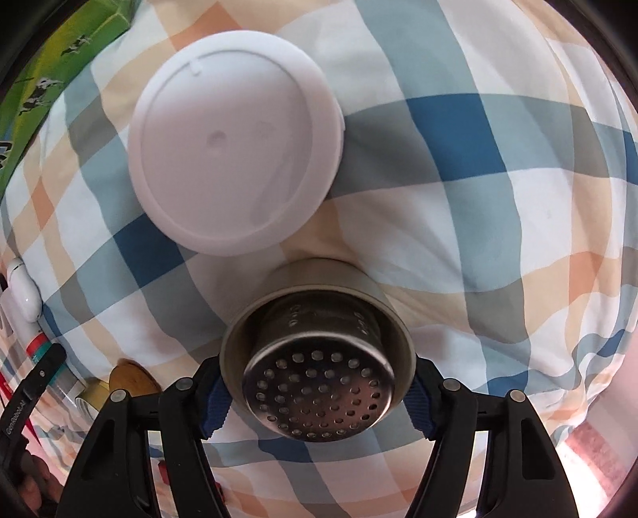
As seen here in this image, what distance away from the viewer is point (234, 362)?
9.1cm

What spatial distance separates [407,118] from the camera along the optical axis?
92 millimetres

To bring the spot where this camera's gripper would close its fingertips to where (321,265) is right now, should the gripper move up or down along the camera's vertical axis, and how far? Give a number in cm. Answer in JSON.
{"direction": "up", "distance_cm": 3.8}

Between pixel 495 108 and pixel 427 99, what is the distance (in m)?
0.038

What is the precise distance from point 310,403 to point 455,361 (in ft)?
0.316

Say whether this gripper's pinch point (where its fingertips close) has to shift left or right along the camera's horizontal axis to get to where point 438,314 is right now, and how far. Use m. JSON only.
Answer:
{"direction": "right", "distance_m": 0.065}

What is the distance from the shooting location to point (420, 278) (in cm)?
11.8

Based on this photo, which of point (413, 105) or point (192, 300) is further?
point (192, 300)

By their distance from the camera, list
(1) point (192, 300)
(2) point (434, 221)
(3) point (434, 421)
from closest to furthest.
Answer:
(3) point (434, 421) → (2) point (434, 221) → (1) point (192, 300)

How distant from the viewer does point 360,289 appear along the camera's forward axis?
0.283ft

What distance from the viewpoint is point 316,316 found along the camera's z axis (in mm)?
80

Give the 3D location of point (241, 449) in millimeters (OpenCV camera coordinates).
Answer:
(-65, 155, 162)

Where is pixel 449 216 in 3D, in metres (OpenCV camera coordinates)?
(0.065, -0.026, 0.106)

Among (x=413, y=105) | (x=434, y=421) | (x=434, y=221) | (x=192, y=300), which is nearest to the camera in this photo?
(x=434, y=421)

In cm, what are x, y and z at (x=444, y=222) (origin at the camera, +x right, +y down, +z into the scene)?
(6.2, -2.3, 10.8)

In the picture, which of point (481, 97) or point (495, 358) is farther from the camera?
point (495, 358)

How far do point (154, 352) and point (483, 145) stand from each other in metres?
0.241

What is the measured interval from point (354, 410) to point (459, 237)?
9.3cm

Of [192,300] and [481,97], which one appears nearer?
[481,97]

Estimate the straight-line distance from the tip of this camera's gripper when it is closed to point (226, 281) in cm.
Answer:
6.0

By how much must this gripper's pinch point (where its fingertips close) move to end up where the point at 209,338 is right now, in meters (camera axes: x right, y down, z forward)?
(-0.069, 0.007, 0.011)

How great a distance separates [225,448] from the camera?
0.539 feet

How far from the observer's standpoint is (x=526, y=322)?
111mm

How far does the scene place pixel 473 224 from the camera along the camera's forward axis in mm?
103

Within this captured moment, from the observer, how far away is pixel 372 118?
0.097m

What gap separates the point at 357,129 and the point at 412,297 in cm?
8.8

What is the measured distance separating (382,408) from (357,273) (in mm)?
61
